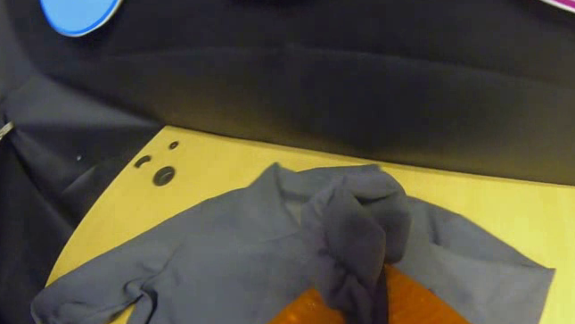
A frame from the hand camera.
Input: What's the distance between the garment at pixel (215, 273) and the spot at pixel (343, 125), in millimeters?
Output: They're about 288 mm apart.
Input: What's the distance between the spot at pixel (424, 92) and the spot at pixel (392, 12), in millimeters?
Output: They're about 110 mm apart.
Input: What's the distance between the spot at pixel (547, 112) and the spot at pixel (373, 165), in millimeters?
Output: They're about 278 mm apart.
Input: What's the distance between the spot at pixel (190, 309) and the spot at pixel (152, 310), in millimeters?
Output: They're about 73 mm apart.
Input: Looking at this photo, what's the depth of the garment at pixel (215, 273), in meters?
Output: About 0.359 m from the camera.
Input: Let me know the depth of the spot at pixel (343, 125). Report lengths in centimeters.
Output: It's 37.0 cm away.
